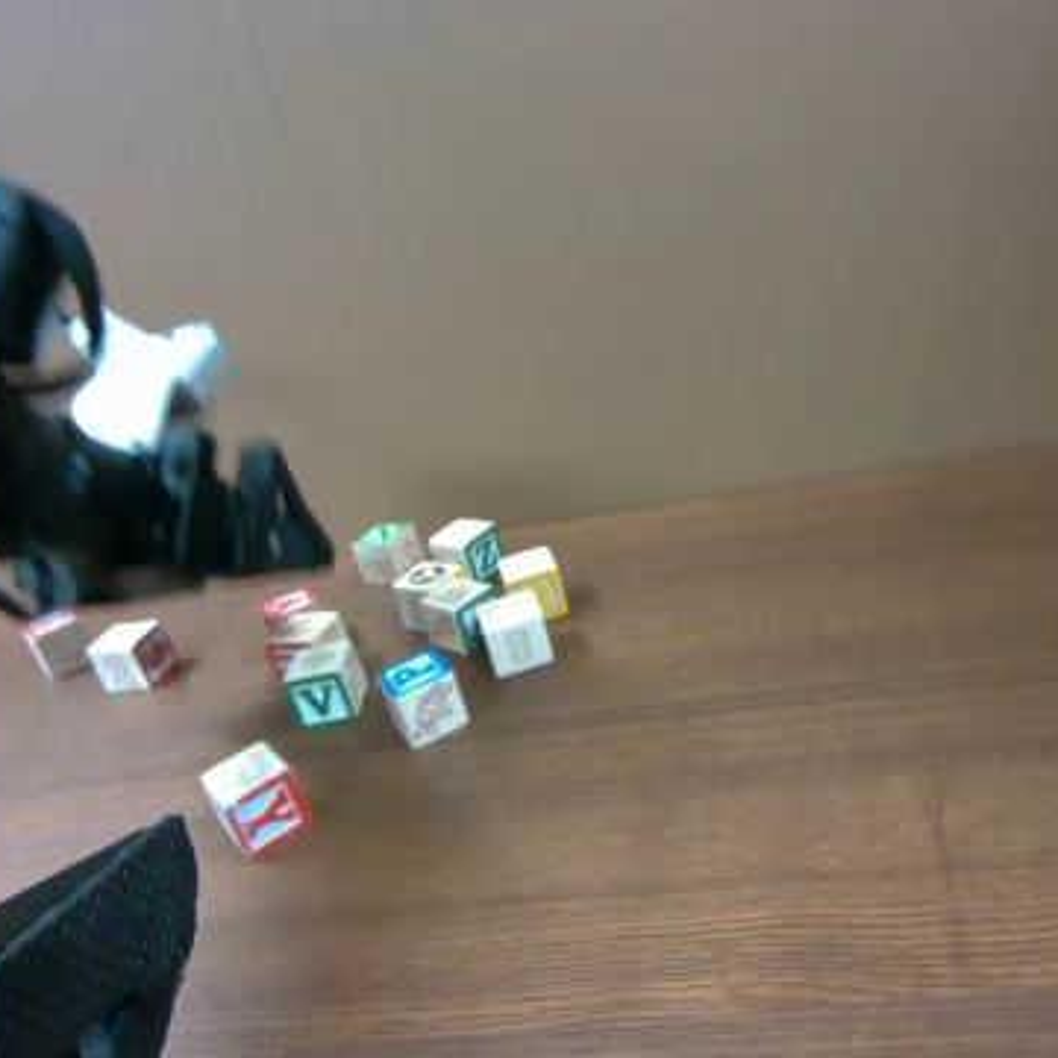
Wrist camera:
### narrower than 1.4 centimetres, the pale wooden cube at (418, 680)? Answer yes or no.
no

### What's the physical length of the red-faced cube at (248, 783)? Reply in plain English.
Measured end to end, the red-faced cube at (248, 783) is approximately 4.3 centimetres.

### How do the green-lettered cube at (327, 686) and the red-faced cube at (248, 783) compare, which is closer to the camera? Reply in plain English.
When the green-lettered cube at (327, 686) and the red-faced cube at (248, 783) are compared by distance to the camera, the closer is the red-faced cube.

